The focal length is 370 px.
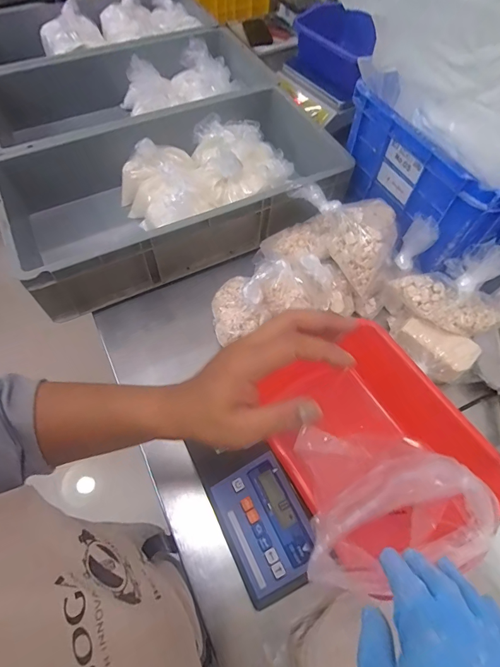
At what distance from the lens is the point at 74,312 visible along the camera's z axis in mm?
700

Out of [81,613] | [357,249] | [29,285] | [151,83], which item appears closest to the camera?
[81,613]

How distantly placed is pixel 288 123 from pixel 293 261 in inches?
17.01

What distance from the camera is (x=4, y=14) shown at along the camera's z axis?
1.07 m

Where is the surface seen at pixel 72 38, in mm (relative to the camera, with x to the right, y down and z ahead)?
(-533, -889, 1070)

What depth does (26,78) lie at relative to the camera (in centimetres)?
92.0

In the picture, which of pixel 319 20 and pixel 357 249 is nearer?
pixel 357 249

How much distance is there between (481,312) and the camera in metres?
0.63

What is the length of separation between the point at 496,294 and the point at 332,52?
912 mm

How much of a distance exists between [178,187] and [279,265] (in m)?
0.28

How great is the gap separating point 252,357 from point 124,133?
2.455 feet

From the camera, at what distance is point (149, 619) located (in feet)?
1.02

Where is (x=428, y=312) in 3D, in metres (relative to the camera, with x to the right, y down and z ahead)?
(0.298, -0.037, 0.629)

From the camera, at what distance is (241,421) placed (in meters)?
0.28

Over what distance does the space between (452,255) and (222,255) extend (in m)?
0.44

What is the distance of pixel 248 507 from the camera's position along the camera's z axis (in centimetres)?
52.1

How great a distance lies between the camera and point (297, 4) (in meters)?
1.31

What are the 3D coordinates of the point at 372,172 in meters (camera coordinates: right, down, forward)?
(0.247, -0.329, 0.747)

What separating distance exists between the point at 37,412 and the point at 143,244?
1.208 ft

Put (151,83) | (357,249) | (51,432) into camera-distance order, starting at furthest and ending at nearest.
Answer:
1. (151,83)
2. (357,249)
3. (51,432)

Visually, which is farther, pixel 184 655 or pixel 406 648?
pixel 184 655

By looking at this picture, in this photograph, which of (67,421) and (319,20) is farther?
(319,20)

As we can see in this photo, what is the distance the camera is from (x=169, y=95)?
37.83 inches
